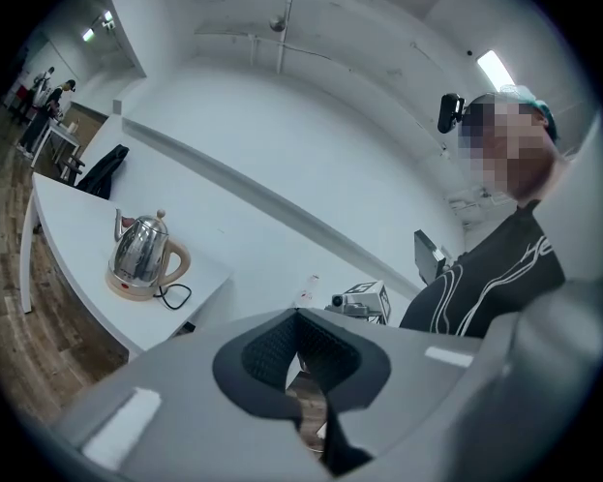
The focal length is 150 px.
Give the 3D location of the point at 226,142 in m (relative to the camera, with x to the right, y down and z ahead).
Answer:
(-0.668, -0.873, 1.066)

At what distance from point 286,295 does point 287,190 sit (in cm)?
88.6

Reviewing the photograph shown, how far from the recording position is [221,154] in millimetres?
1052

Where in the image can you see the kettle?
(140,249)

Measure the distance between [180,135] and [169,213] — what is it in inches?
30.62

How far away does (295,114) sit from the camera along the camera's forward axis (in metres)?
1.22

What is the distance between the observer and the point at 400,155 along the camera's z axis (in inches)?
58.50

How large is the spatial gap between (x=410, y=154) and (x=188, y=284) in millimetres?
2599

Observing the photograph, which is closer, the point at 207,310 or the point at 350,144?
the point at 207,310

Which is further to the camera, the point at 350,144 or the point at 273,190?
the point at 350,144

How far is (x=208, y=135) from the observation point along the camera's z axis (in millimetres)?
1036

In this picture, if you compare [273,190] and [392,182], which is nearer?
[273,190]

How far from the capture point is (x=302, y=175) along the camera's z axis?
3.882ft

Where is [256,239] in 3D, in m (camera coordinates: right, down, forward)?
(-0.382, -0.012, 1.196)

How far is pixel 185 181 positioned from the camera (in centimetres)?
110.8

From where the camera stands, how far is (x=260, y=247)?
1.20 meters

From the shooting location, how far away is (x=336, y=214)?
4.009ft

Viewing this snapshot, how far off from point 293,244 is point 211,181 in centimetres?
95.4
